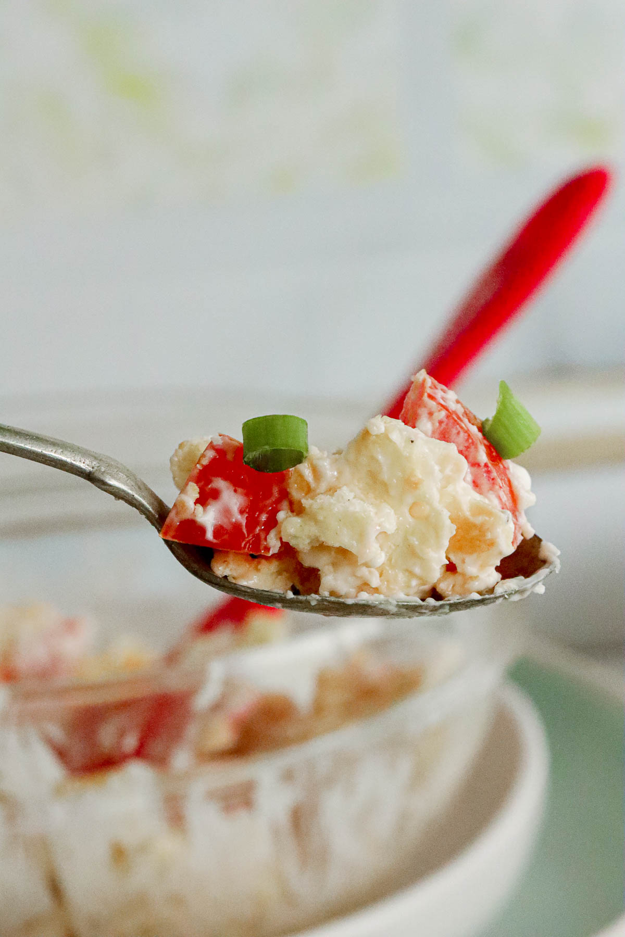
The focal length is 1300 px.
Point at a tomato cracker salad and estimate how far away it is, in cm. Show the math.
Position in the image: (363, 499)
Edge pixels: (167, 519), (529, 488)
Size in pixels = sqrt((529 - 167)^2 + (519 - 488)^2) = 363 px
Physical size ≈ 6.0 cm
Depth = focal length * physical size / size in pixels = 1300 * 6.0 / 363 = 21.5 cm
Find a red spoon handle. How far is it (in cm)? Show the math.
Position in the image: (513, 277)
Edge pixels: (396, 418), (602, 168)
Size in pixels = sqrt((602 - 396)^2 + (418 - 168)^2) = 324 px
Physical size ≈ 6.8 cm
Depth = focal length * physical size / size in pixels = 1300 * 6.8 / 324 = 27.3 cm
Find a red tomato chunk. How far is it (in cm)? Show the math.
Position in the image: (465, 437)
Edge pixels: (414, 379), (521, 538)
Size in pixels = sqrt((521 - 414)^2 + (538 - 379)^2) = 192 px
Physical size ≈ 3.3 cm
Depth = focal length * physical size / size in pixels = 1300 * 3.3 / 192 = 22.3 cm
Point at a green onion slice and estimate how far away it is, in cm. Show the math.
Position in the image: (510, 426)
Edge pixels: (502, 380), (515, 457)
Size in pixels = sqrt((515 - 502)^2 + (457 - 380)^2) = 78 px
Physical size ≈ 1.3 cm
Depth = focal length * physical size / size in pixels = 1300 * 1.3 / 78 = 21.7 cm
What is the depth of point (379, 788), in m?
0.318
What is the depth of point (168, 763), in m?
0.303
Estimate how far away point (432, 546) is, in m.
0.212
